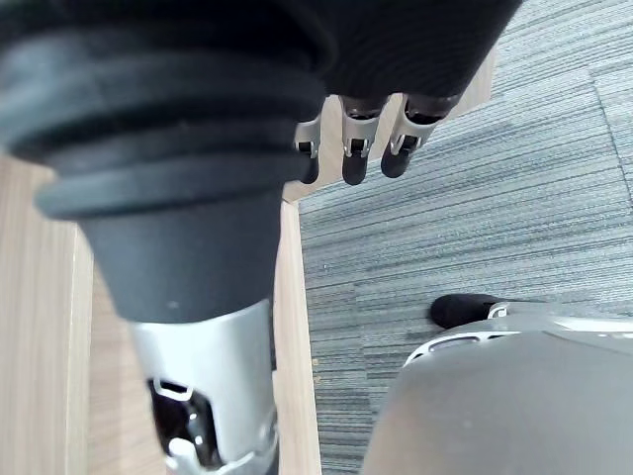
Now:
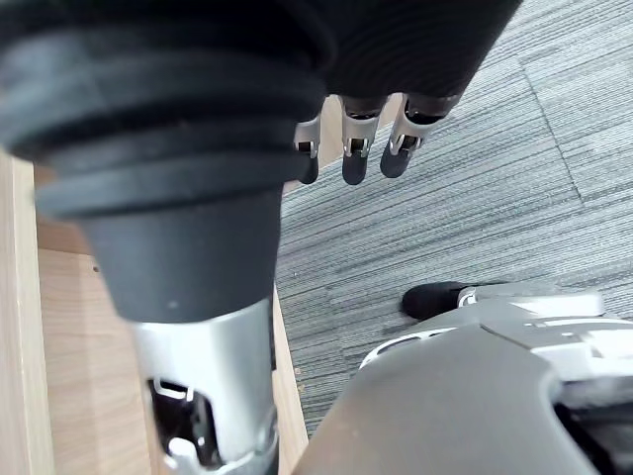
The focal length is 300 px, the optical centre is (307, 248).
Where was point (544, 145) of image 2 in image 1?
[606, 164]
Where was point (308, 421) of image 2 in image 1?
[319, 412]
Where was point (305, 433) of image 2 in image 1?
[315, 424]
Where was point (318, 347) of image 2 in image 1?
[339, 342]
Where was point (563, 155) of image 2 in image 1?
[625, 177]
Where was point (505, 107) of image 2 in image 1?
[569, 119]
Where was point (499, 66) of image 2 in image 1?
[567, 76]
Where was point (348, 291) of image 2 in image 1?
[376, 290]
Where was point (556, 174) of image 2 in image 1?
[615, 196]
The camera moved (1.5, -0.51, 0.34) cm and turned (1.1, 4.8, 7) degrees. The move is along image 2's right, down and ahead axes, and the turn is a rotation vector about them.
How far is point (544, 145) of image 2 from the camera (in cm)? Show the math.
Same point in image 1: (606, 164)
Lens distortion: small
With the camera's turn undone = (606, 164) rotated by (-1.1, -4.8, -7) degrees = (547, 145)
Shift in x = 547 - 544 = 3 px, too small to triangulate
Estimated depth ≈ 54.0 cm
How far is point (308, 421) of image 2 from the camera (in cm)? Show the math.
Same point in image 1: (319, 412)
Lens distortion: small
With the camera's turn undone = (319, 412) rotated by (-1.1, -4.8, -7) degrees = (314, 418)
Shift in x = 314 - 308 = 6 px, too small to triangulate
Estimated depth ≈ 63.8 cm
